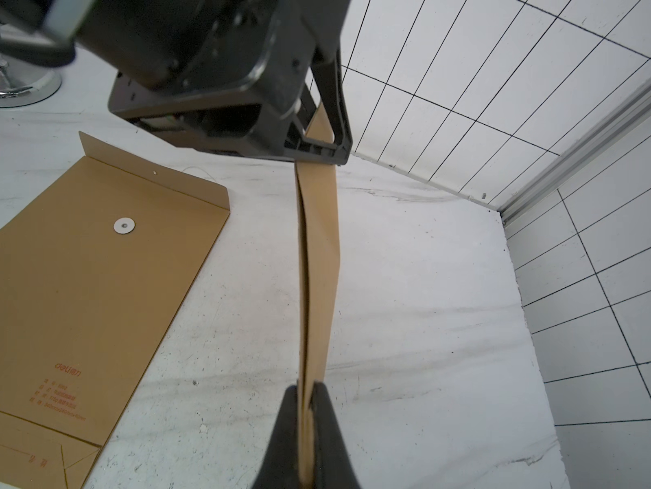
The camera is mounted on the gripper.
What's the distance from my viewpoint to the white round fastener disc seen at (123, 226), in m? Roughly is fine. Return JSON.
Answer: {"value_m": 0.37}
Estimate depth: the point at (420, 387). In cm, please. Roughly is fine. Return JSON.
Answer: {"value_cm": 38}
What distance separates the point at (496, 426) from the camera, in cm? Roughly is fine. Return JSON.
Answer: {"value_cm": 38}
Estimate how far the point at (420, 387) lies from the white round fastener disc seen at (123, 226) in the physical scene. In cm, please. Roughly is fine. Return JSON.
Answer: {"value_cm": 46}
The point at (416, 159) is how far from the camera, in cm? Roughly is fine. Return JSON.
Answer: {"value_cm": 61}
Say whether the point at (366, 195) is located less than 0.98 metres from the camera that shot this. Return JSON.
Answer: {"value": true}
